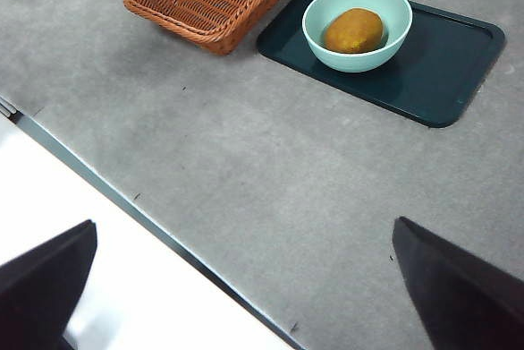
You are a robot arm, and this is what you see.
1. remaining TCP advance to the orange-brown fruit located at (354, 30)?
About 36.4 cm.
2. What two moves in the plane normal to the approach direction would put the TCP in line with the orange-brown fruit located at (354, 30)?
12.4 cm right / 1.5 cm up.
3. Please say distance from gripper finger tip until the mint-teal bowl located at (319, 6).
About 42.2 cm.
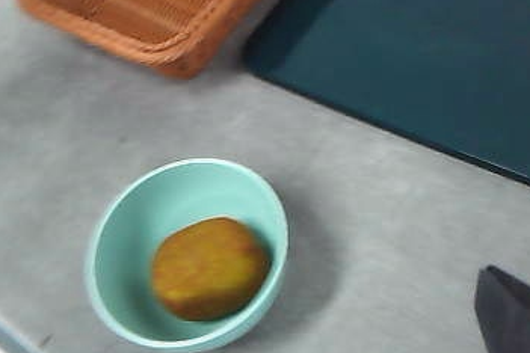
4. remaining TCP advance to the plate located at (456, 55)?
About 36.8 cm.
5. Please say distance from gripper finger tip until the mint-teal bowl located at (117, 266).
About 31.0 cm.
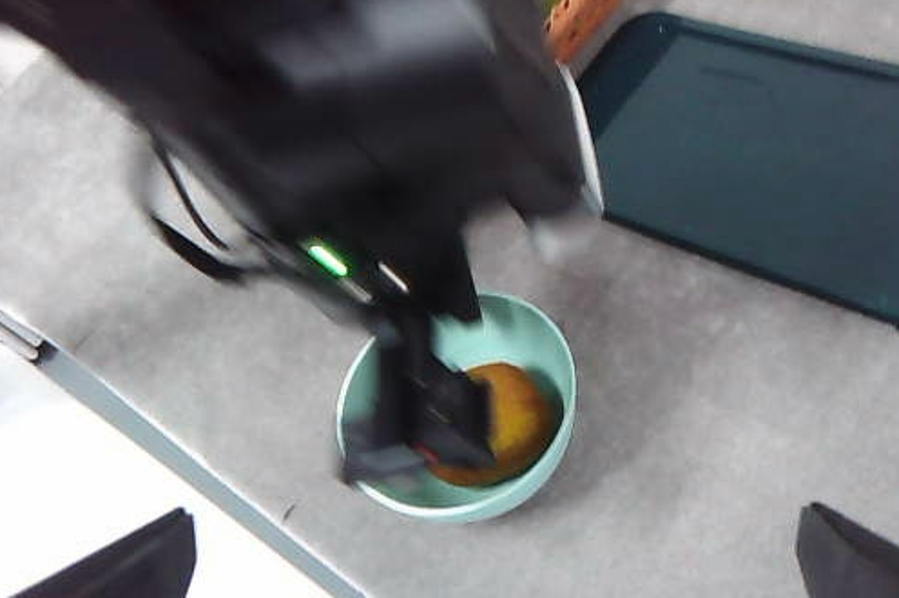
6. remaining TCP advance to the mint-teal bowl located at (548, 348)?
About 27.0 cm.
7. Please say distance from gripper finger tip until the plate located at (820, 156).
About 40.9 cm.
